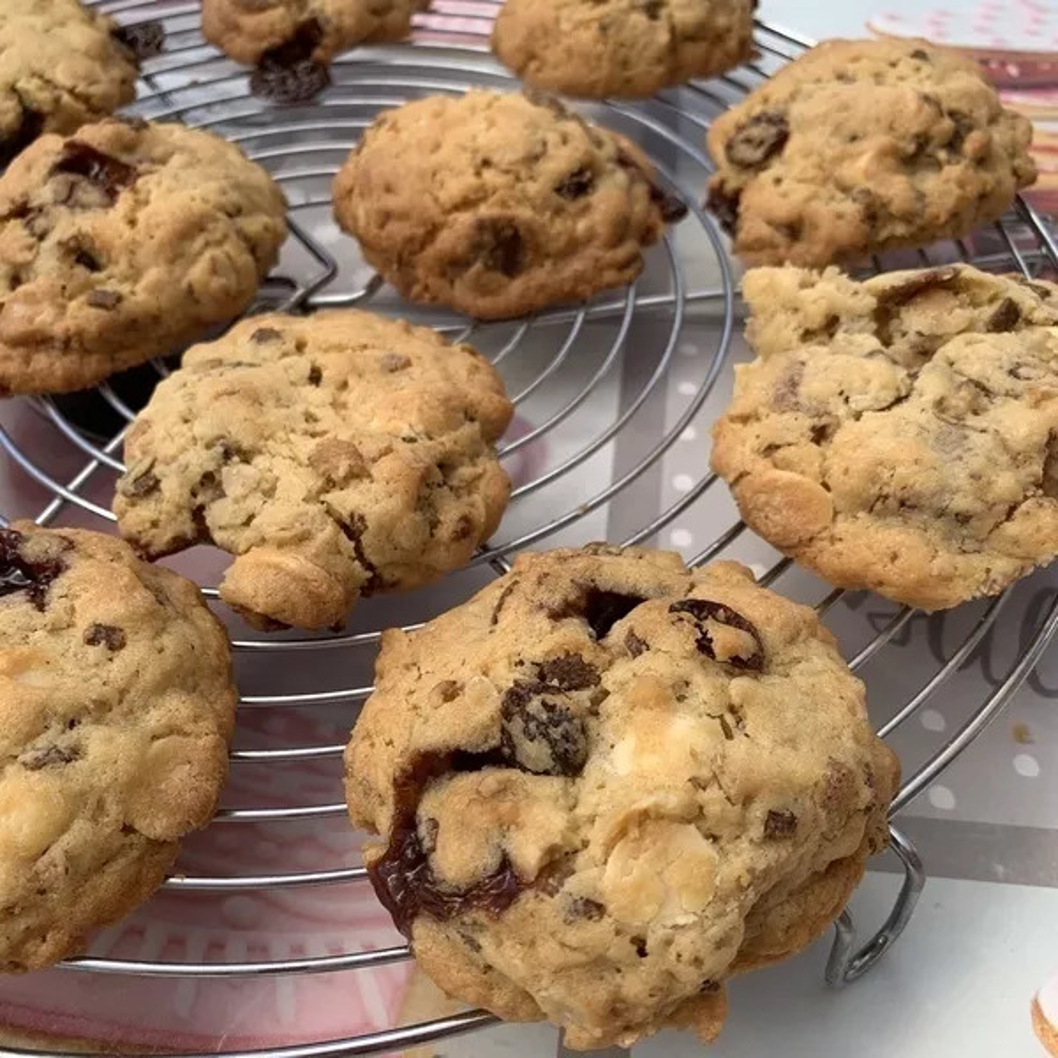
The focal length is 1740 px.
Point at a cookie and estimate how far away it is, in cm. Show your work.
Location: (616, 789)
Opposite edges: (362, 826), (880, 746)
Apparent span = √((880 − 362)² + (826 − 746)²) = 524 px
Actual span ≈ 7.0 cm
Distance from the camera = focal length × actual span / apparent span = 1740 × 7.0 / 524 = 23.2 cm
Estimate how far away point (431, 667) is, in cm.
25.1
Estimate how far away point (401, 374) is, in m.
0.29
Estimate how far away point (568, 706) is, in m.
0.23
